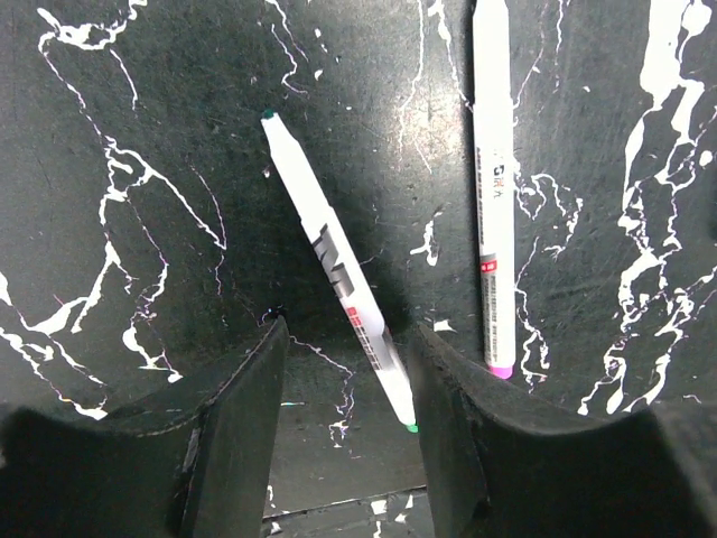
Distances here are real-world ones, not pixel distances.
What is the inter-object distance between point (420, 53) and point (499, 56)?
1.9 cm

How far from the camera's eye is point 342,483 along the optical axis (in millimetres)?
199

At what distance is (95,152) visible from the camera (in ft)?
0.369

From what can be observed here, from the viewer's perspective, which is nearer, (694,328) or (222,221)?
(222,221)

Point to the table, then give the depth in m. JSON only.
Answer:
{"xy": [134, 168], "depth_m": 0.116}

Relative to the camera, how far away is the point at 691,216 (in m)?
0.147

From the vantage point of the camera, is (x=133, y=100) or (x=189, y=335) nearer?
(x=133, y=100)

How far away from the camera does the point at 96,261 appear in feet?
0.420

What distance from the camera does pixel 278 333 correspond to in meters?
0.135

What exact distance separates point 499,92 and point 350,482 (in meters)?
0.171

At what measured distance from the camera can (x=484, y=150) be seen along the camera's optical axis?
0.117 meters

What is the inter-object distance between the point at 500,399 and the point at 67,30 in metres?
0.121

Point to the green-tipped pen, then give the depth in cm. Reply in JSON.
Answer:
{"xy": [336, 269], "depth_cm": 13.0}

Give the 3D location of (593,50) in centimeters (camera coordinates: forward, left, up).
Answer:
(11.5, -6.4, 5.8)

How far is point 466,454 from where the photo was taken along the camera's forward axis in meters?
0.072

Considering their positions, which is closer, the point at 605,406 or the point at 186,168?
the point at 186,168

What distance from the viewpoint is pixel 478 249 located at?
143mm

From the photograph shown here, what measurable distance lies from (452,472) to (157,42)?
0.113 meters

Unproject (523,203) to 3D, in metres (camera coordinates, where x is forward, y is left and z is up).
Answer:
(0.136, -0.054, 0.021)
